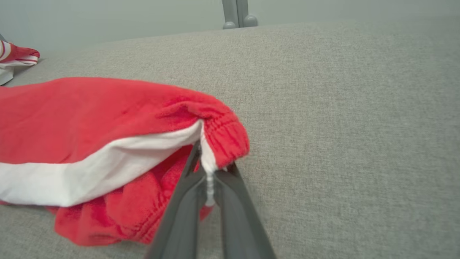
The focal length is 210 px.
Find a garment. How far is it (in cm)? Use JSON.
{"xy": [71, 121], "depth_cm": 15.1}
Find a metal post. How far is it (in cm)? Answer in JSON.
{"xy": [236, 2], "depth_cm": 54.8}
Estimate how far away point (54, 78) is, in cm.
31.2
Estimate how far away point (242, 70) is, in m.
0.223
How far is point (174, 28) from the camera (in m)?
0.633
